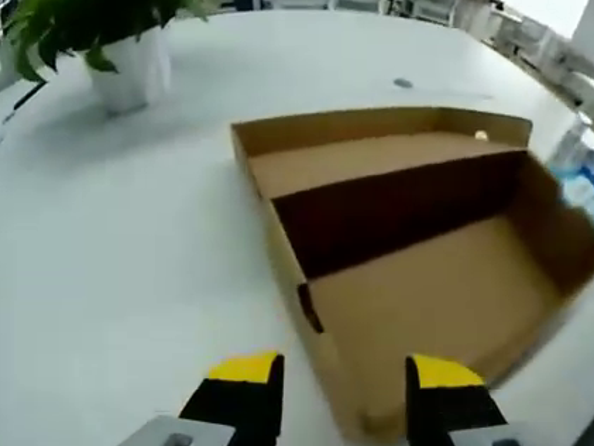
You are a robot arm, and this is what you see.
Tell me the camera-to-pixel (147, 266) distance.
I'd say 10.0 inches.
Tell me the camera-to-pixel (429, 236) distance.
I'd say 11.0 inches.
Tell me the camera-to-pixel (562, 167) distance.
I'd say 14.1 inches.
